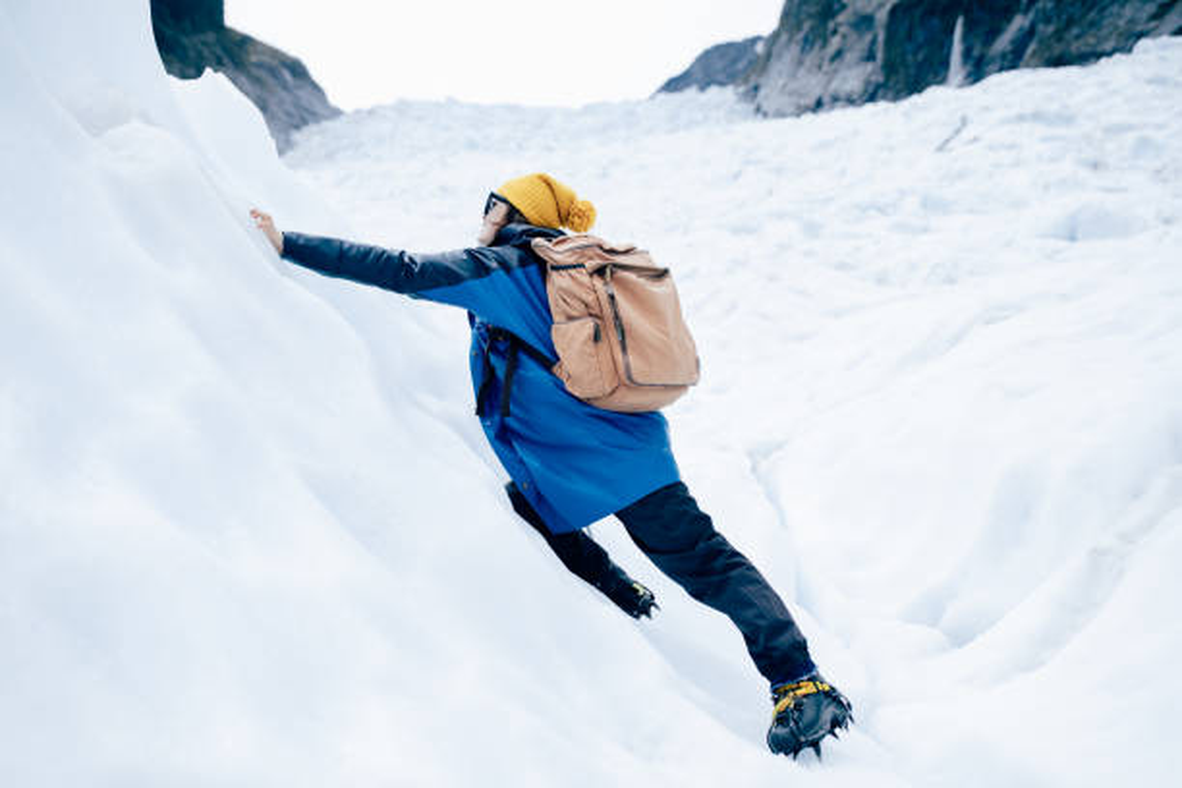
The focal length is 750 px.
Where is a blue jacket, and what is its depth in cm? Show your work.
Pixel: (539, 410)
Edge pixels: (296, 232), (636, 499)
Size in the image = √((636 - 296)² + (499 - 232)²) = 432 px
Physical size ≈ 103.1 cm
Distance = focal length × physical size / size in the image = 750 × 103.1 / 432 = 179.0 cm
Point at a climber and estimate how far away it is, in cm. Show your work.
Pixel: (582, 441)
Edge pixels: (263, 215), (819, 742)
Size in the image = √((819 - 263)² + (742 - 215)²) = 766 px
Physical size ≈ 182.2 cm
Distance = focal length × physical size / size in the image = 750 × 182.2 / 766 = 178.4 cm
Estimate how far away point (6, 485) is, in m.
0.978
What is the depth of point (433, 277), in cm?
163.3
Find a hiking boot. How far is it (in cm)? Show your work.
Pixel: (806, 715)
Edge pixels: (767, 744), (837, 690)
Size in the image = √((837 - 767)² + (744 - 690)²) = 88 px
Physical size ≈ 19.1 cm
Distance = focal length × physical size / size in the image = 750 × 19.1 / 88 = 162.8 cm
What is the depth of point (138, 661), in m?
0.962
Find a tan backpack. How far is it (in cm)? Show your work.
Pixel: (617, 325)
Edge pixels: (564, 236), (663, 406)
Size in the image = √((663 - 564)² + (406 - 236)²) = 197 px
Physical size ≈ 45.1 cm
Distance = focal length × physical size / size in the image = 750 × 45.1 / 197 = 171.7 cm
